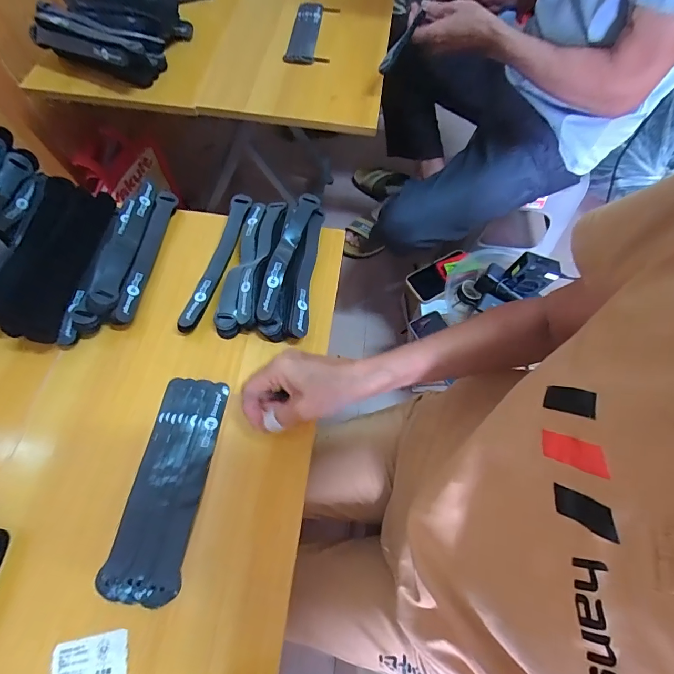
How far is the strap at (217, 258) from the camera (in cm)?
46.8
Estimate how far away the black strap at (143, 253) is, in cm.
47.1
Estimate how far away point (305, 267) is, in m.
0.46
